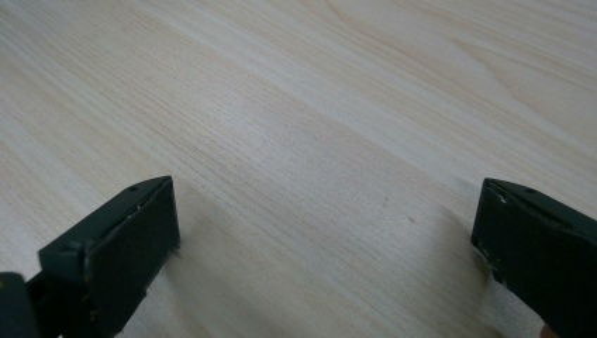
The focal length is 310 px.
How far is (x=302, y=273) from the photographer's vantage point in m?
0.118

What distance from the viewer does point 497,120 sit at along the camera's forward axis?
0.142m

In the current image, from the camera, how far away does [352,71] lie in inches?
6.14

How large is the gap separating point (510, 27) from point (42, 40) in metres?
0.259

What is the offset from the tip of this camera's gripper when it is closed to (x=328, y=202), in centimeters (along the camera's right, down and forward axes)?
(0.4, 0.7, 1.6)

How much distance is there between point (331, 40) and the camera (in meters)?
0.165

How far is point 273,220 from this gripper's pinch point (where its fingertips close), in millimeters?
28

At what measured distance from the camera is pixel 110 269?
0.064 m

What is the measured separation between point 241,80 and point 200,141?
3.8cm

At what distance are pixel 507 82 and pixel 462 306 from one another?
11.0cm

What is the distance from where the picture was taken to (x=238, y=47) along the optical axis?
0.540ft

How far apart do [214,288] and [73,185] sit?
3.17 inches

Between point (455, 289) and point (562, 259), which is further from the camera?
point (455, 289)

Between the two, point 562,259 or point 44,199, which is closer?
point 562,259

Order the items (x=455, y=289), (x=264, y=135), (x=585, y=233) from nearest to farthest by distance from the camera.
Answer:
(x=585, y=233) → (x=455, y=289) → (x=264, y=135)

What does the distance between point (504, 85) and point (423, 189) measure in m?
0.072

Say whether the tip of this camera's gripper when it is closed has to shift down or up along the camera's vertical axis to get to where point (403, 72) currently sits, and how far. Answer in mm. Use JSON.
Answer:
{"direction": "up", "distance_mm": 55}

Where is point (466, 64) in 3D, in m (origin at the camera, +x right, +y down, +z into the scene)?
(0.086, -0.053, 0.155)

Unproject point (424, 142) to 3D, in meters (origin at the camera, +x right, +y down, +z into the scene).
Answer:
(0.057, -0.012, 0.138)

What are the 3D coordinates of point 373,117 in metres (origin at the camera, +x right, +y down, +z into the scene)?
(0.036, -0.024, 0.144)

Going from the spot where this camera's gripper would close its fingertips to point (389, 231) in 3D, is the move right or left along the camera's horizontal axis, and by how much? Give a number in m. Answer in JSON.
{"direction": "right", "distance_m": 0.028}

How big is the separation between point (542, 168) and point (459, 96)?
0.047m

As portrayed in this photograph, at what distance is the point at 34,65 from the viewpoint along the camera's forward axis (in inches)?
6.48

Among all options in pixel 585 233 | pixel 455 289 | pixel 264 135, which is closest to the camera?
pixel 585 233

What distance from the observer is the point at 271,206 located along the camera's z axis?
129 mm

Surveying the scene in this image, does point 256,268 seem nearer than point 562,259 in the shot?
No

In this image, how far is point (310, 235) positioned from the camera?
124 millimetres
